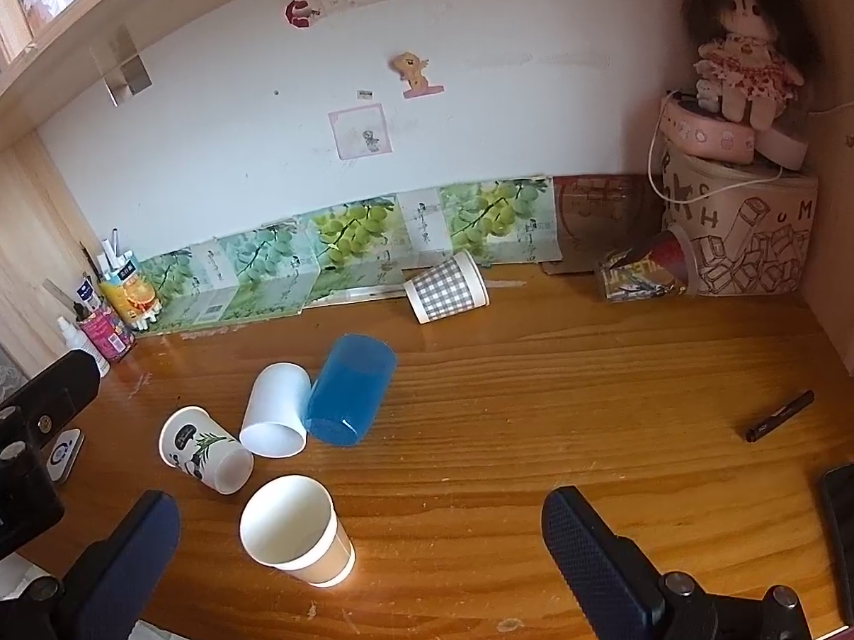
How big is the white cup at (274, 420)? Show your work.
True size ~ 9.8 cm
Endpoints: (271, 457), (279, 363)
Apparent size = sqrt((279 - 271)**2 + (457 - 363)**2) = 94 px
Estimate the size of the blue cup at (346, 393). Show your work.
True size ~ 11.1 cm
Endpoints: (327, 443), (370, 337)
Apparent size = sqrt((370 - 327)**2 + (443 - 337)**2) = 114 px
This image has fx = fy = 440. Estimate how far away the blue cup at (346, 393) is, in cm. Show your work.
Distance from the camera = focal length * true size / apparent size = 440 * 11.1 / 114 = 42.8 cm
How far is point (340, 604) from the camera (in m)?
0.309
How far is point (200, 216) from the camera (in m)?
0.644
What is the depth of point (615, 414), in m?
0.351
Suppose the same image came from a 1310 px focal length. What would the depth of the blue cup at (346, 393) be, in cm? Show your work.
Distance from the camera = focal length * true size / apparent size = 1310 * 11.1 / 114 = 127.6 cm
